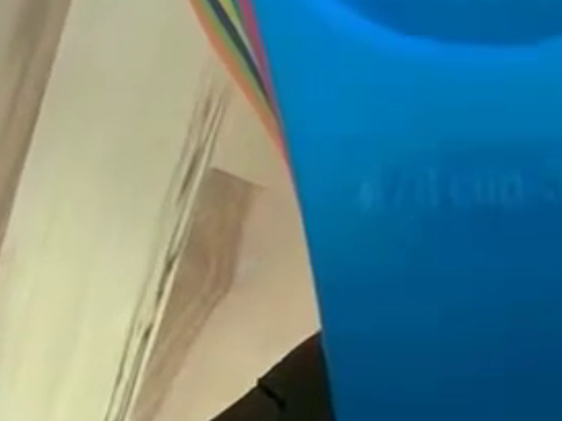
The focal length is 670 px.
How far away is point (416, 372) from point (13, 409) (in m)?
0.14

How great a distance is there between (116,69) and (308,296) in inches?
2.67

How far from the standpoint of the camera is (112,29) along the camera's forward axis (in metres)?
0.16

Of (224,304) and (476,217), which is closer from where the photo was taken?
(476,217)

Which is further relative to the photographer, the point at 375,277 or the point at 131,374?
the point at 131,374

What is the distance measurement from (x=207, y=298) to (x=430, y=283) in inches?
3.97

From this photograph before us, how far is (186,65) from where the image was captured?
0.15 metres

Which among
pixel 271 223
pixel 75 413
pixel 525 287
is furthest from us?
pixel 75 413

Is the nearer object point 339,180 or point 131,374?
point 339,180

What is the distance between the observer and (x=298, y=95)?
0.197 ft

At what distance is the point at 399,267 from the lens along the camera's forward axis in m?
0.06

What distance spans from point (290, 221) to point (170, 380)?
0.155ft

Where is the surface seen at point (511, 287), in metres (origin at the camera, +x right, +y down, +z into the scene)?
(0.021, 0.007, 0.058)

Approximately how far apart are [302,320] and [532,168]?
9.8 cm

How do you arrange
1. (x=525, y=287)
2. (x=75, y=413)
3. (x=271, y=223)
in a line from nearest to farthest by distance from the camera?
(x=525, y=287) < (x=271, y=223) < (x=75, y=413)

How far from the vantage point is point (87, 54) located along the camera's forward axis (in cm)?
16.4

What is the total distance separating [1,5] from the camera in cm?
17.2

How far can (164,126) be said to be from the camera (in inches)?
6.21

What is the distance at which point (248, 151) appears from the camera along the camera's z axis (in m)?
0.15

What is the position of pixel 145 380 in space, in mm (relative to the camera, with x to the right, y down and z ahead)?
(-30, 39, 163)

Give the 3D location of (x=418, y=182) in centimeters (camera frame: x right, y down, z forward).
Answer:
(1.2, -0.2, 5.9)

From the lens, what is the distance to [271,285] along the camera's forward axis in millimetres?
150

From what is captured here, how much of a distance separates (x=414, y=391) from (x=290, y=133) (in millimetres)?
27
